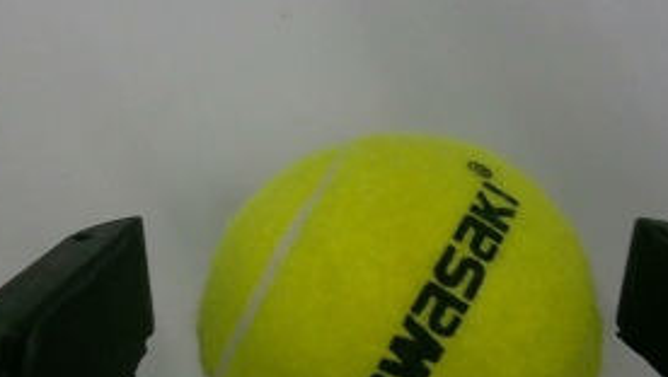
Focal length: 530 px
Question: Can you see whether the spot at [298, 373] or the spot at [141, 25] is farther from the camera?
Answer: the spot at [141, 25]

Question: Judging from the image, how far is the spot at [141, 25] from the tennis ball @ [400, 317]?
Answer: about 10.3cm

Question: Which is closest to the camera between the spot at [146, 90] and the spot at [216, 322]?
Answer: the spot at [216, 322]

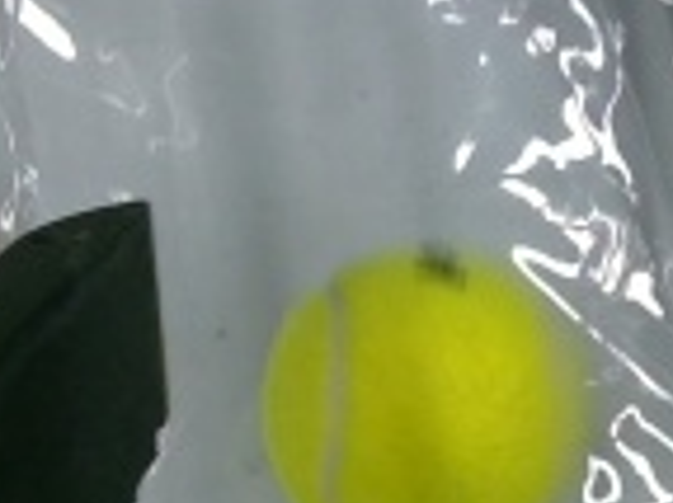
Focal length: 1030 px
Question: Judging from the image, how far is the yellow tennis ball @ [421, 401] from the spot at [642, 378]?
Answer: about 7.2cm

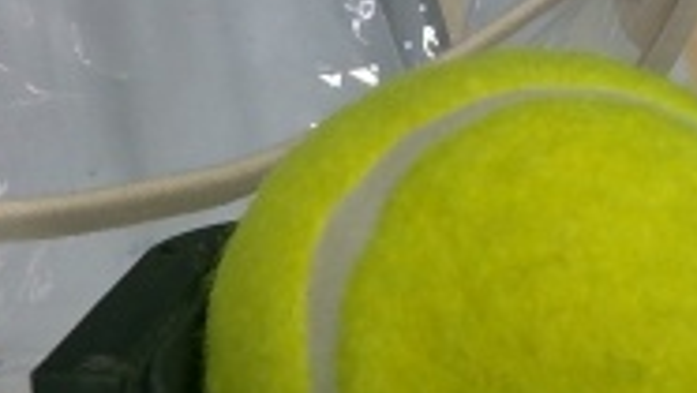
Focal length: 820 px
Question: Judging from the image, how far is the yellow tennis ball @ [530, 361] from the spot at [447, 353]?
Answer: about 0.6cm

